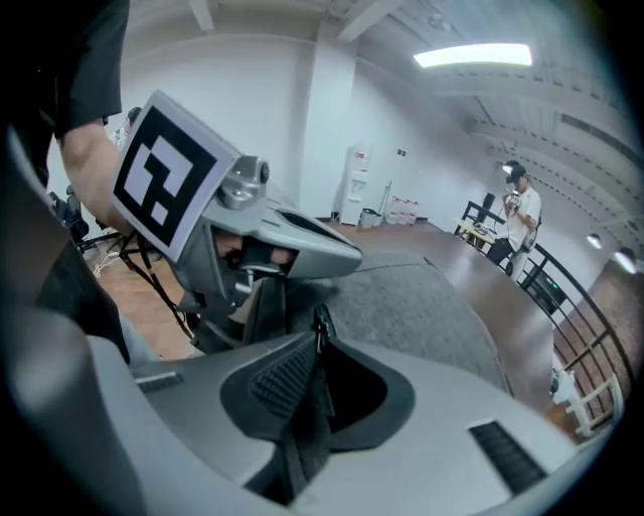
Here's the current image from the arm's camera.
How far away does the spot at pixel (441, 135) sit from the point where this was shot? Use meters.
Approximately 2.118 m.
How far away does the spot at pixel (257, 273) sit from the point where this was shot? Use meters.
Approximately 0.111 m.
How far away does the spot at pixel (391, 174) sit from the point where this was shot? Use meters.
Approximately 2.464 m.
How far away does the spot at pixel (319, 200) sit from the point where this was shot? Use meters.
Approximately 2.248 m.
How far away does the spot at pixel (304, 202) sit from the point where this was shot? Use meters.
Approximately 2.192 m.
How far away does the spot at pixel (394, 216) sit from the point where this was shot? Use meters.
Approximately 2.812 m.
